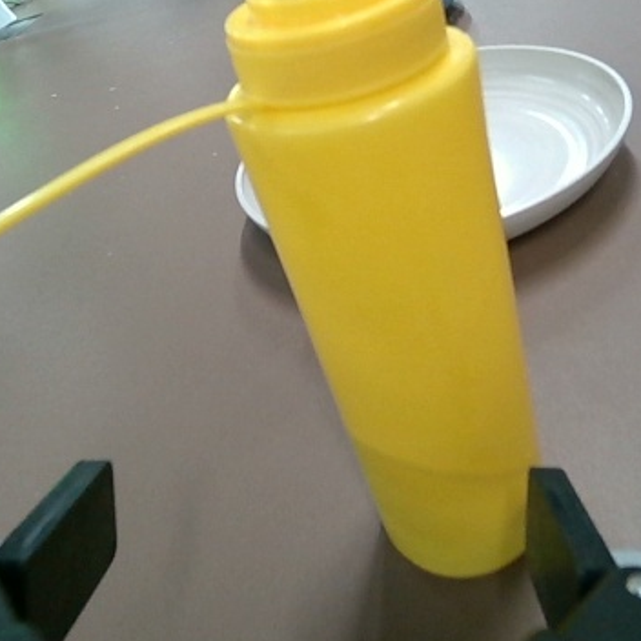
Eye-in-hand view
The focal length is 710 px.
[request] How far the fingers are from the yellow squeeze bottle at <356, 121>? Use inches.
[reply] 3.7
